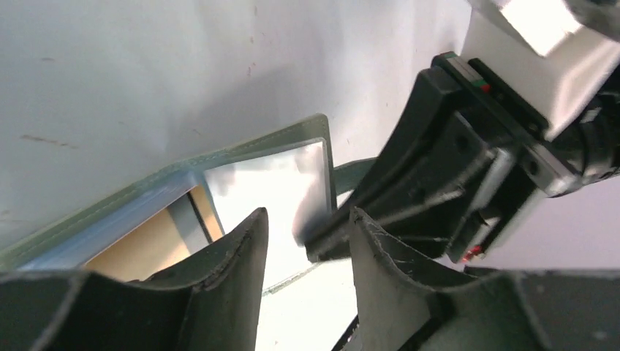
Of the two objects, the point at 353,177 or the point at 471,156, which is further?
the point at 353,177

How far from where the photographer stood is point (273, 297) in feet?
0.742

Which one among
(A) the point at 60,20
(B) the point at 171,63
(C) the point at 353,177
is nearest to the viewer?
(A) the point at 60,20

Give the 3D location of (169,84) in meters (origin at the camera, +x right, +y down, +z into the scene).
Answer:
(-0.062, -0.040, 0.136)

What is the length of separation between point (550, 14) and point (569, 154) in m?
0.075

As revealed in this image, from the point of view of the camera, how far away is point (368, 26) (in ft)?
0.839

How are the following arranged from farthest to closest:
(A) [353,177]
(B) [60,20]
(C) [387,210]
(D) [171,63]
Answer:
(A) [353,177] → (C) [387,210] → (D) [171,63] → (B) [60,20]

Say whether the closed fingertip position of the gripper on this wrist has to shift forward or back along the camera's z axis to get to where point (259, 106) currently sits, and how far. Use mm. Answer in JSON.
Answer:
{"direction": "forward", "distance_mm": 30}

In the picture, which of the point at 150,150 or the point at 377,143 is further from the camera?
the point at 377,143

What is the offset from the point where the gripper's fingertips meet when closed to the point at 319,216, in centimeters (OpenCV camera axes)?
(0.7, 1.0, 7.2)

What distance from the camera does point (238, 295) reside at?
8.5 centimetres

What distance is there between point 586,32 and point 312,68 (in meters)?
0.144

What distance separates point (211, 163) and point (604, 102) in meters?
0.191

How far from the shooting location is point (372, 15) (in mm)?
256

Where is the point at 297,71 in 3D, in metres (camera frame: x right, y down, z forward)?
(-0.009, -0.067, 0.199)

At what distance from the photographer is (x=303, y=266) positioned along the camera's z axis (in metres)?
0.245

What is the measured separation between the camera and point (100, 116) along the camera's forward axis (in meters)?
0.117

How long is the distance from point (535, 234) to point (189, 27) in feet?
2.381

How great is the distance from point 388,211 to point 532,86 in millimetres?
79

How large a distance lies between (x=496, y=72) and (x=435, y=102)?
0.028 m

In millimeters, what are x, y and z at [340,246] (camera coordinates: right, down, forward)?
(16, 39, 179)

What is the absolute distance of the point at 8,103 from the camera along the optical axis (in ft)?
0.319

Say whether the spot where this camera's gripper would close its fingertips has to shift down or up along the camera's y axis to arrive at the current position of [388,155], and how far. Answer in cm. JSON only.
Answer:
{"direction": "up", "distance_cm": 2.9}

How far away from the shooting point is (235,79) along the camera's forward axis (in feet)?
0.534

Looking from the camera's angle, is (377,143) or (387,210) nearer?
(387,210)

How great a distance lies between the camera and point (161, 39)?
129 mm

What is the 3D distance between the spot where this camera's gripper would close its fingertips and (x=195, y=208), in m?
0.055
